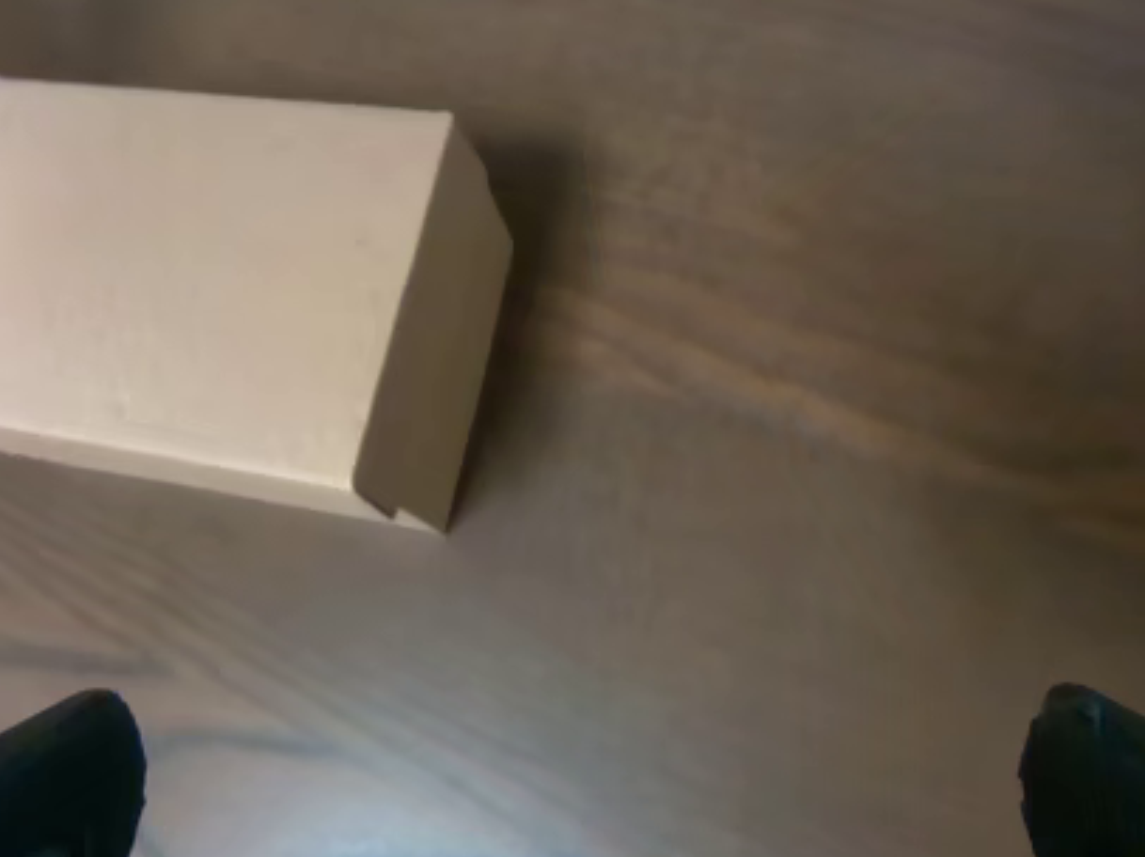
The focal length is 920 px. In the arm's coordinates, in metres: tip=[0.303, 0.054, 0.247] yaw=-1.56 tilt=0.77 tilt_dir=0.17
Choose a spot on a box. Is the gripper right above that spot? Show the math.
Box: pixel (196, 300)
Where the gripper would land: (686, 747)
Error right in the image ≈ -0.153 m
Error up in the image ≈ 0.142 m
Image right, in the arm's axes = (cos(yaw), sin(yaw)) = (cos(-1.56), sin(-1.56)) = (0.011, -1.000)
Image up, in the arm's axes = (-sin(yaw), cos(yaw)) = (1.000, 0.011)
Move = error right × image right + error up × image up = -0.153 × (0.011, -1.000) + 0.142 × (1.000, 0.011) = (0.140, 0.155) m
Goal = tip + move = (0.303, 0.054) + (0.140, 0.155) = (0.443, 0.209) m
Distance to move = √(0.140² + 0.155²) = 0.209 m
Lined up (within 0.02 m)? 0.209 ≥ 0.02, so no
